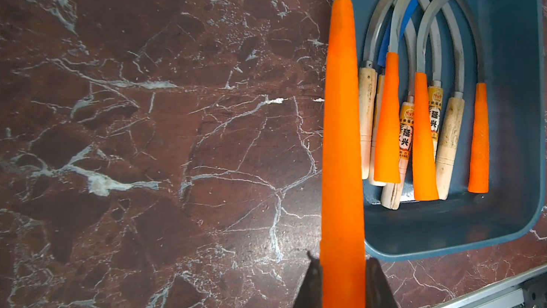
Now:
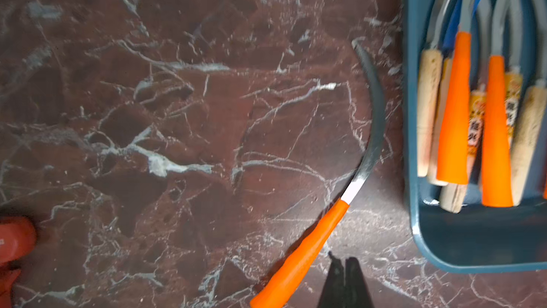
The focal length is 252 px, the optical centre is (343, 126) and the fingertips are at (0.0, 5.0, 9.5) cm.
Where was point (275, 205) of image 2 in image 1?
[226, 217]
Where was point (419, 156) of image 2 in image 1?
[362, 161]
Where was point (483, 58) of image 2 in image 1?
[411, 74]
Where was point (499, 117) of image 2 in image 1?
[425, 124]
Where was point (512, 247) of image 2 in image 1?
[444, 234]
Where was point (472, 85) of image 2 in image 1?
[402, 97]
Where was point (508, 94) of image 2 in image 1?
[432, 104]
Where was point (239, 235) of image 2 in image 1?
[189, 249]
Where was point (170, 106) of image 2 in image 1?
[113, 124]
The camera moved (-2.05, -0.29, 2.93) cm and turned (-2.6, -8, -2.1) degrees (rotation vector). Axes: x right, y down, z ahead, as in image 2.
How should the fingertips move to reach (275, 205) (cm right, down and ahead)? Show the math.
Same point in image 1: (226, 217)
Lens distortion: small
Corrected for the turn = (226, 217) rotated by (2.6, 8, 2.1) degrees = (265, 196)
Parallax in x = 265 − 275 = -10 px
Pixels from centre = 265 − 343 = -78 px
Depth = (focal length × move right − pixels from centre × move ahead) / parallax = (252 × (-2.05) − (-78) × 2.93) / (-10) = (-516.6 − (-228.54)) / (-10) = -288.06 / (-10) = 28.8 cm
Right of the camera ≈ -7.8 cm
Down from the camera ≈ 8.5 cm
Offset = (right, down, depth) − fingertips = (-7.8, 8.5, 28.8) − (0.0, 5.0, 9.5) = (-7.8, 3.5, 19.3) cm
Between the fingers? no
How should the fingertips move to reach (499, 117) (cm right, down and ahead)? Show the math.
Same point in image 1: (425, 124)
Lens distortion: small
Corrected for the turn = (425, 124) rotated by (2.6, 8, 2.1) degrees = (466, 116)
Parallax in x = 466 − 499 = -33 px
Pixels from centre = 466 − 343 = 123 px
Depth = (focal length × move right − pixels from centre × move ahead) / parallax = (252 × (-2.05) − 123 × 2.93) / (-33) = (-516.6 − 360.39) / (-33) = -876.99 / (-33) = 26.6 cm
Right of the camera = (x − centre x) × depth / focal length = (499 − 343) × 26.6 / 252 = 16.5 cm
Down from the camera = (y − centre y) × depth / focal length = (117 − 126) × 26.6 / 252 = -1.0 cm
Offset = (right, down, depth) − fingertips = (16.5, -1.0, 26.6) − (0.0, 5.0, 9.5) = (16.5, -6.0, 17.1) cm
Between the fingers? no
